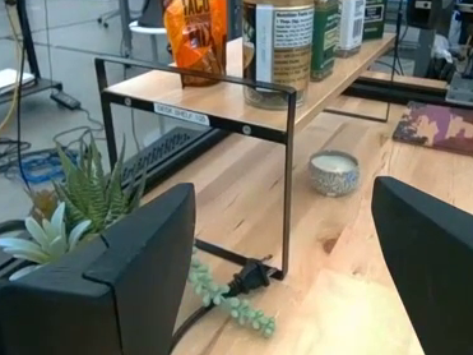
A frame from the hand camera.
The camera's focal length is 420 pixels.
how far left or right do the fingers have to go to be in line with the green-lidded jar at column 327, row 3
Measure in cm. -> right by 6.4
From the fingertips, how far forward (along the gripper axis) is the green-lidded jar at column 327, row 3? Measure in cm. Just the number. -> 31.1
